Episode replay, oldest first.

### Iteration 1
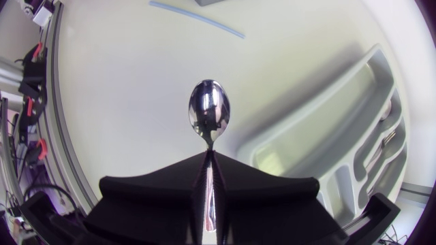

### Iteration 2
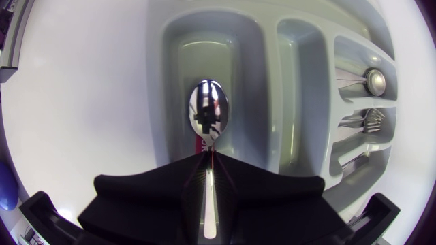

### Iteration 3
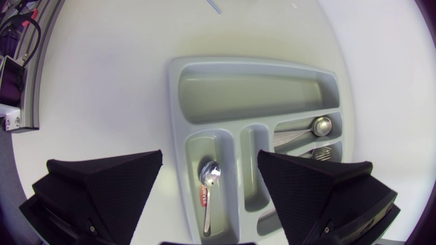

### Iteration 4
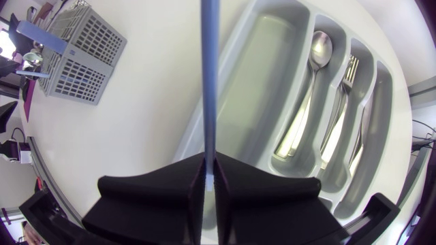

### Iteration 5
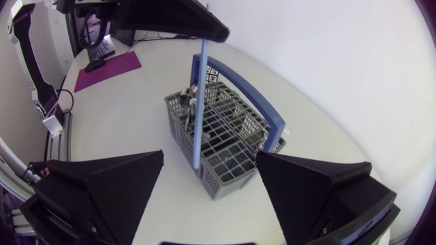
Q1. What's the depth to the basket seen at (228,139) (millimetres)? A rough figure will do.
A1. 252 millimetres

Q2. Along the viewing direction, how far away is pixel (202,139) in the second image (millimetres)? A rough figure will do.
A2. 108 millimetres

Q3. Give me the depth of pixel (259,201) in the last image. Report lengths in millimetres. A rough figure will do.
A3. 288 millimetres

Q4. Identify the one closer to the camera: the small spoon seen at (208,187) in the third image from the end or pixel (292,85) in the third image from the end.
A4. the small spoon seen at (208,187) in the third image from the end

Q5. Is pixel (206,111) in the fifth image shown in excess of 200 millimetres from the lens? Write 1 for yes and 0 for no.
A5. 1

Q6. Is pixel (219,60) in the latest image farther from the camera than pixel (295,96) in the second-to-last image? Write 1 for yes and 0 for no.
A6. 1

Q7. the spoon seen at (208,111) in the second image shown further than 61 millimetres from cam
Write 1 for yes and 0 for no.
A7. 1

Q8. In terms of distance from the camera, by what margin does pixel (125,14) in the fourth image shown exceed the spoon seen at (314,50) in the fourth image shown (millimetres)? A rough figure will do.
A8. 84 millimetres

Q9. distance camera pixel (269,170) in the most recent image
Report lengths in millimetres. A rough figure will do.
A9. 90 millimetres

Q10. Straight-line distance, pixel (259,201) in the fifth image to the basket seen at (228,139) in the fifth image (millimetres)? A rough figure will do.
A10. 171 millimetres

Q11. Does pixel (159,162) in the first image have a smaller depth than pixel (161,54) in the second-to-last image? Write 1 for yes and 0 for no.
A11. 1

